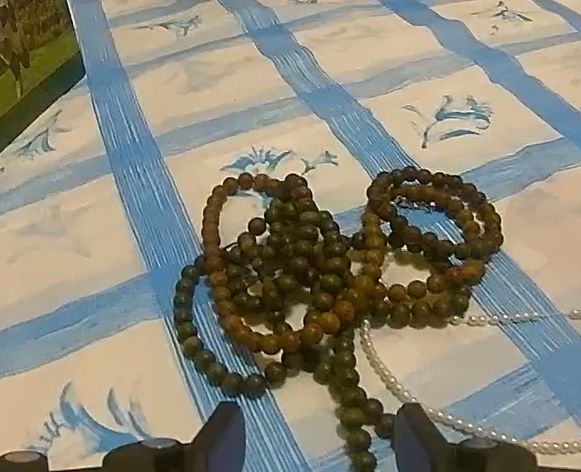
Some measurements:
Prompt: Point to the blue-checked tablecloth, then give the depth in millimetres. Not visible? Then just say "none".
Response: (x=548, y=85), 359 mm

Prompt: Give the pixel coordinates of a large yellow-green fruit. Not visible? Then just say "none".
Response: none

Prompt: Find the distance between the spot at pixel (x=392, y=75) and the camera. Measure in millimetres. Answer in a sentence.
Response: The camera sees the spot at pixel (x=392, y=75) at a depth of 377 mm.

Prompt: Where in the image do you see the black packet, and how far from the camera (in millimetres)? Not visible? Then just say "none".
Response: none

